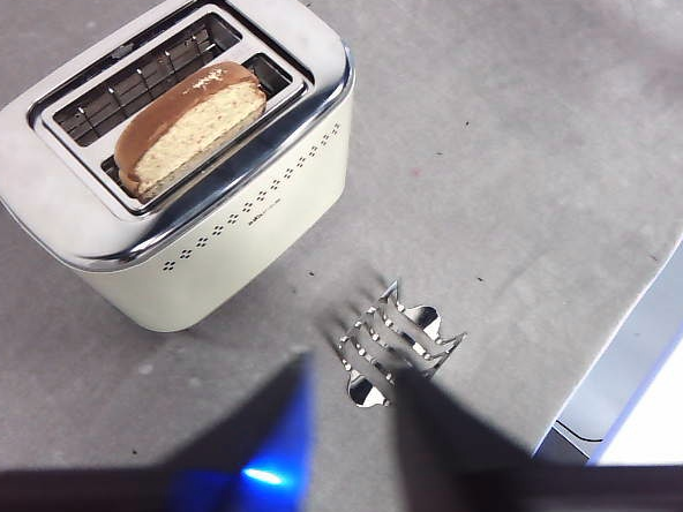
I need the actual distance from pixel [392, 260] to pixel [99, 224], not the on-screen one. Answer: Approx. 11.0in
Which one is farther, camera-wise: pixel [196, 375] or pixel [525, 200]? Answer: Pixel [525, 200]
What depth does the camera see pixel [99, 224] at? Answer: Approx. 13.0in
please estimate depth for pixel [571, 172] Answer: Approx. 22.3in
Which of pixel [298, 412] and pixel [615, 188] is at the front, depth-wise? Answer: Pixel [298, 412]
